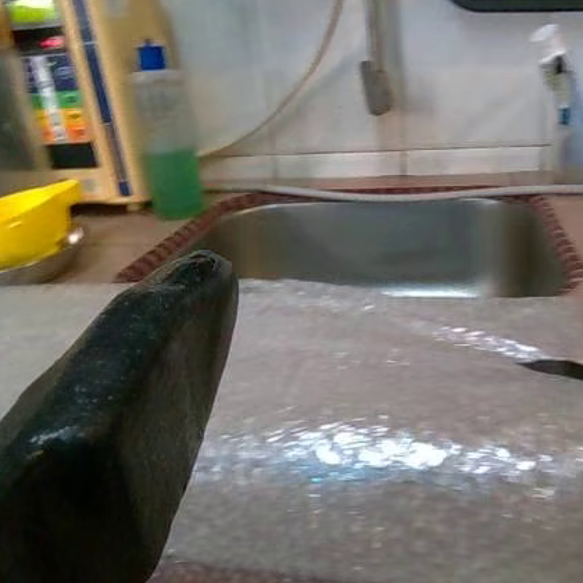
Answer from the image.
> the depth at the soap bottle at column 168, row 142 (cm)? Write numbers in words.
Sixty-three centimetres.
> How far should the jaws open to grab the soap bottle at column 168, row 142 (cm)? Write numbers in words.
Six centimetres.
> Find the depth of the yellow bowl at column 21, row 228. Measure in cm. Write numbers in words.
Fifty centimetres.
> How long is the soap bottle at column 168, row 142, as best you can tell (cm)? Write numbers in words.
Twenty centimetres.
